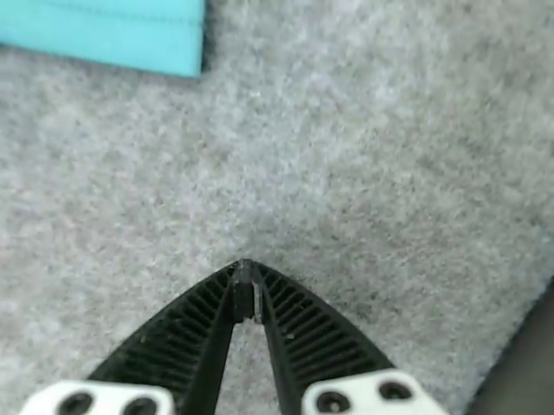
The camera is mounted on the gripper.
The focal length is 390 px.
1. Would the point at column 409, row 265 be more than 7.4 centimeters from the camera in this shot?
yes
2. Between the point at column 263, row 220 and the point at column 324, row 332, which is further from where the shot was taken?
the point at column 263, row 220
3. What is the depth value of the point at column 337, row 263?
~11.8 centimeters
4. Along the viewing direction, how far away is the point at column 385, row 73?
~10.5 centimeters
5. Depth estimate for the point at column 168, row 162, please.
~10.9 centimeters
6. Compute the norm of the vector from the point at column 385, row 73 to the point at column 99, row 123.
~7.7 centimeters
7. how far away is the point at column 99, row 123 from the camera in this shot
~10.5 centimeters
